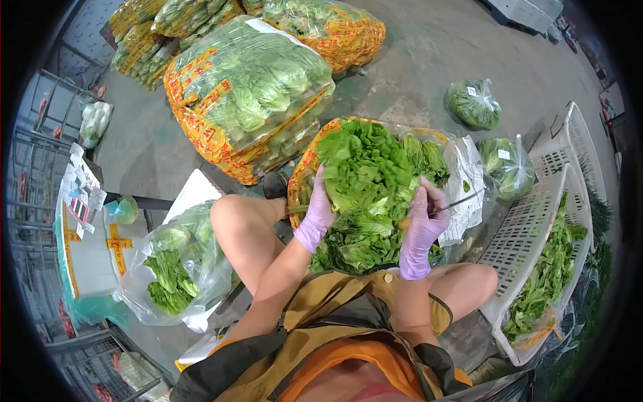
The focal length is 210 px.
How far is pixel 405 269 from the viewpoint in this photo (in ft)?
1.036

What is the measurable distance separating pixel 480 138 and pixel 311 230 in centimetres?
94.8

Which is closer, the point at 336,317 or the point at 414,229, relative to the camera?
the point at 414,229

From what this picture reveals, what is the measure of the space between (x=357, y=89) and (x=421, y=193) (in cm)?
75.8

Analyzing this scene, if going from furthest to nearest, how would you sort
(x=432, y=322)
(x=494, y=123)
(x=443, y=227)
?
(x=494, y=123) > (x=432, y=322) > (x=443, y=227)

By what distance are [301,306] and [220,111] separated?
496 mm

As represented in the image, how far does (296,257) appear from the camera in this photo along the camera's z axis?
14.95 inches

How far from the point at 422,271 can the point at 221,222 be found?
0.382 metres

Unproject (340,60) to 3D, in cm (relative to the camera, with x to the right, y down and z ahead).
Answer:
(6.6, -51.4, 64.9)

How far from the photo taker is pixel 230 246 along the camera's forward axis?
14.46 inches

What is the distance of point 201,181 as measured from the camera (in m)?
0.719

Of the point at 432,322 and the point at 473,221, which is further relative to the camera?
the point at 473,221

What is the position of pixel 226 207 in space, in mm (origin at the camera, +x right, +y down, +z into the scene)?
(-192, 21, 378)

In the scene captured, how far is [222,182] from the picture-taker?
880 millimetres

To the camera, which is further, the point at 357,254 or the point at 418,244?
the point at 357,254

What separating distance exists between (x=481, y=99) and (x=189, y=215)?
1.244 meters

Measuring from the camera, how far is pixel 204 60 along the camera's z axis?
1.424ft

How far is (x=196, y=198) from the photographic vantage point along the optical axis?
0.716 metres

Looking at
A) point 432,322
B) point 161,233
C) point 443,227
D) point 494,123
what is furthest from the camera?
point 494,123

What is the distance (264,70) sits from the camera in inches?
16.82

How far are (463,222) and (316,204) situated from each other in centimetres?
59.8

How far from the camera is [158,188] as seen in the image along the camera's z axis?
3.096 ft

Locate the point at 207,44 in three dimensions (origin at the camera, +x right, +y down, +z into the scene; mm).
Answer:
(-368, -488, 442)
